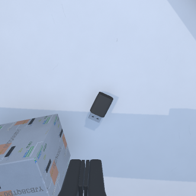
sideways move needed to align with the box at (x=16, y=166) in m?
left by 0.060m
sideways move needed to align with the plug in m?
right by 0.010m
